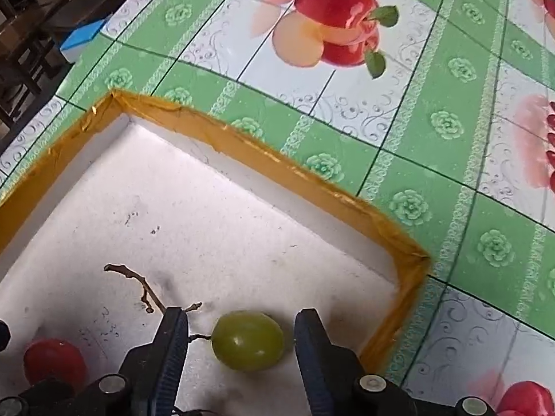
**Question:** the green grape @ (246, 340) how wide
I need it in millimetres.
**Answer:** roughly 29 mm

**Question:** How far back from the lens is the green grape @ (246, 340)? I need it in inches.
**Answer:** I'd estimate 5.1 in.

